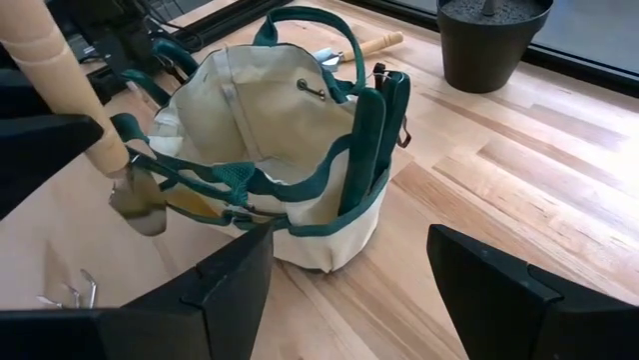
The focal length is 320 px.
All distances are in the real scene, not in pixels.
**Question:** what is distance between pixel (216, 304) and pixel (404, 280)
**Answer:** 25.0 cm

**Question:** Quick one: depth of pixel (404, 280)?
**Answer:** 28.5 cm

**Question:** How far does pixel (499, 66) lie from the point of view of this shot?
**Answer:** 38.4 cm

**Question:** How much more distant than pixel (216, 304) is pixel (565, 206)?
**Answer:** 24.3 cm

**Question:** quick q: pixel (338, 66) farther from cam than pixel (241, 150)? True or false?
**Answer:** true

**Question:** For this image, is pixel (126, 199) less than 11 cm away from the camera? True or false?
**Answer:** false

